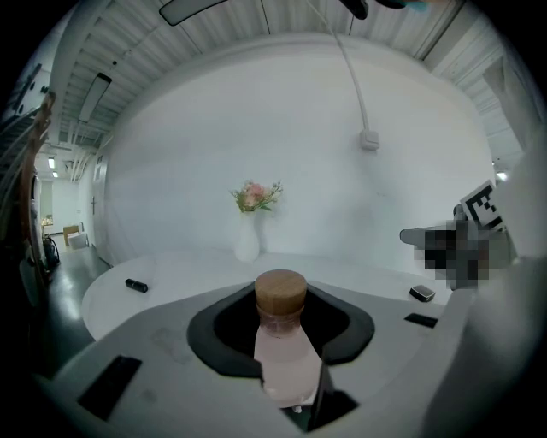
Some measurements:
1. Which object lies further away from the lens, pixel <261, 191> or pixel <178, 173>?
pixel <178, 173>
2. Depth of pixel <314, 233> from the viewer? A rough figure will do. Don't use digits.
fifty-eight centimetres
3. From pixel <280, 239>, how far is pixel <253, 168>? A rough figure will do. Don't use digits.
thirty-seven centimetres
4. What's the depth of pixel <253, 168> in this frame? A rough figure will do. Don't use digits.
sixty centimetres
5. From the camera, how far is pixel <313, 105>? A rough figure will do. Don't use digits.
fifty-three centimetres
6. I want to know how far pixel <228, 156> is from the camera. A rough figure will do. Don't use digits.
sixty-two centimetres
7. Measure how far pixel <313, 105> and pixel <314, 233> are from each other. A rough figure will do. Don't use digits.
sixty-six centimetres
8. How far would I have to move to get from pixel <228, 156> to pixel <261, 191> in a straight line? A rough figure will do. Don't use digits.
thirty-six centimetres
